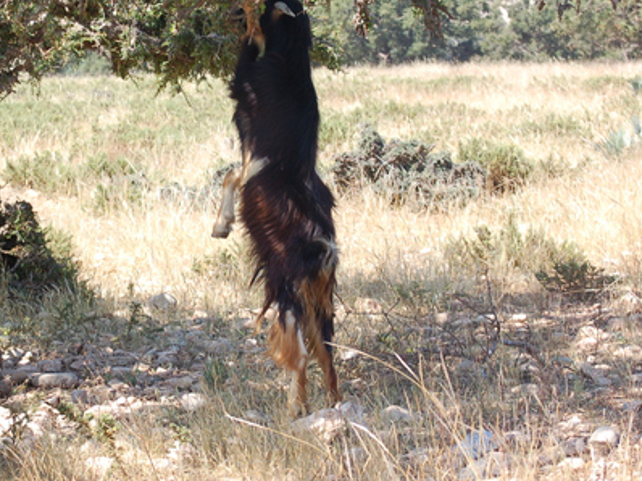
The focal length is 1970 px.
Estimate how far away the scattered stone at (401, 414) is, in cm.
1105.5
